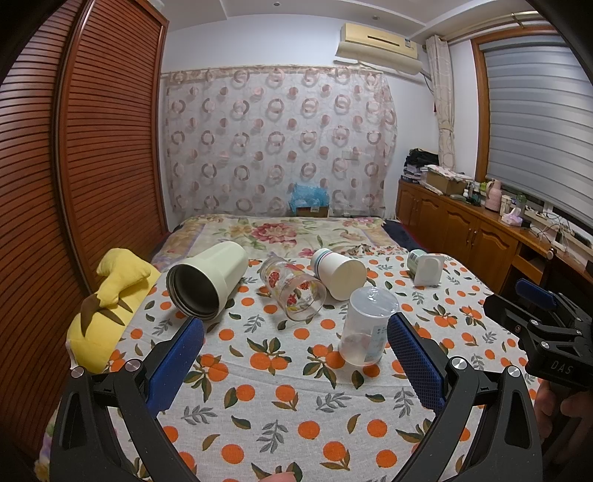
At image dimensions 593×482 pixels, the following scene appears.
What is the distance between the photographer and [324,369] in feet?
0.779

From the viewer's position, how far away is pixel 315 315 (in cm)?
32.3

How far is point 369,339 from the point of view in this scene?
220 millimetres

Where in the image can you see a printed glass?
[292, 287]

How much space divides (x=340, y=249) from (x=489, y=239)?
1.019 m

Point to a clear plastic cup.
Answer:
(365, 328)

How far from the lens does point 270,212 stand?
223.1 cm

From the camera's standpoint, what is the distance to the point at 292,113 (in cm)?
184.1

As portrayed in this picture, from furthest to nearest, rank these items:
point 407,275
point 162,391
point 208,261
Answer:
point 407,275 → point 208,261 → point 162,391

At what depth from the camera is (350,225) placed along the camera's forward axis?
148.7 cm

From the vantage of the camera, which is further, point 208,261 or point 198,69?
point 198,69

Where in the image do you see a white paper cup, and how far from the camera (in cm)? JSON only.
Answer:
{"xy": [339, 272], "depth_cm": 33.3}

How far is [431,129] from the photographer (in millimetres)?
1933

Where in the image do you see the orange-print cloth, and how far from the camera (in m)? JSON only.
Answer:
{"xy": [281, 400], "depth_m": 0.199}

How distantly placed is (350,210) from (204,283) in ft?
6.787

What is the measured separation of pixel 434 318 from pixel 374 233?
44.71 inches

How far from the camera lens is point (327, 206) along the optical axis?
209.2cm

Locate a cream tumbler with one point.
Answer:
[207, 283]

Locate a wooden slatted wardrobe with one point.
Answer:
(73, 167)

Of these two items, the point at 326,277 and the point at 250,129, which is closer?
the point at 326,277

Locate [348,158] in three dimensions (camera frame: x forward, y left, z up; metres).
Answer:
(2.051, -0.506, 0.913)

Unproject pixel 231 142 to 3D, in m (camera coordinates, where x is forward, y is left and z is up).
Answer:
(1.899, 0.608, 1.022)

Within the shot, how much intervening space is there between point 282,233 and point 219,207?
44.21 inches
